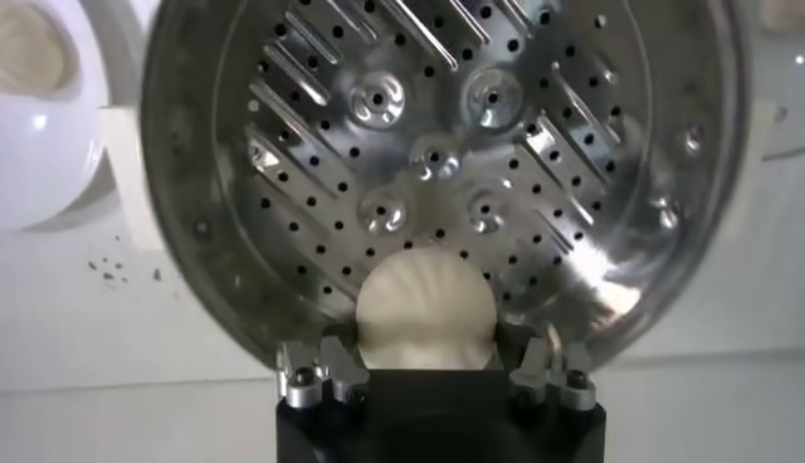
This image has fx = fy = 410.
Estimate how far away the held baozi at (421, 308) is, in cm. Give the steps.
Actual size ≈ 7.7 cm
Endpoints: (356, 308), (496, 308)
Size in pixels = 496 - 356 = 140 px
Depth = focal length · actual size / size in pixels = 410 · 7.7 / 140 = 22.6 cm
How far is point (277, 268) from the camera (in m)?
0.300
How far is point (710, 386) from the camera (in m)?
0.477
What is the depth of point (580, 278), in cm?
29.7
